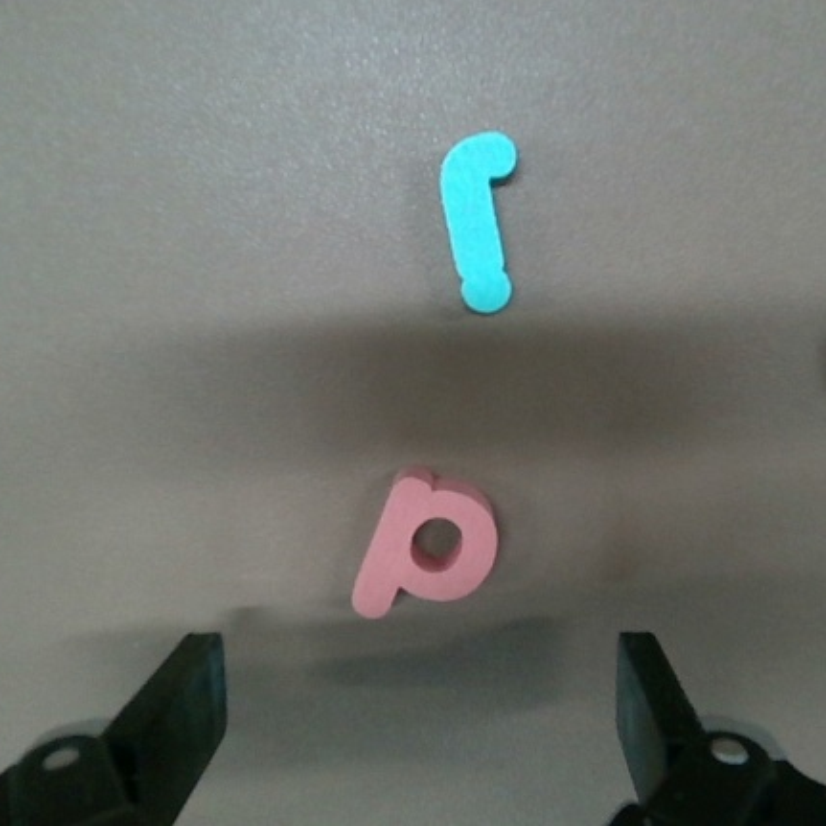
In 3D, how far are the fingertips from the pink letter at column 395, row 566? A rough figure will do.
-> 1 inch.
